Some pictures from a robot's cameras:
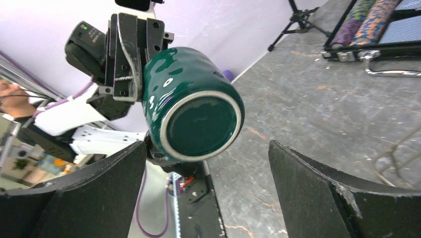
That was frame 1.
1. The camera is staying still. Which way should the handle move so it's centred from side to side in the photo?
Left.
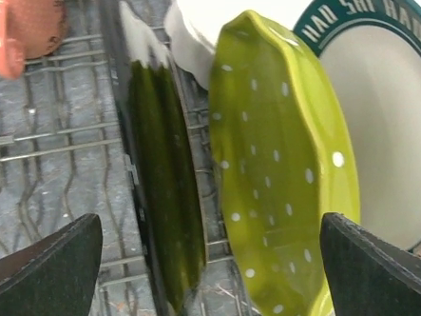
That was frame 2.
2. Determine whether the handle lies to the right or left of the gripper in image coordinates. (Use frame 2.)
Left.
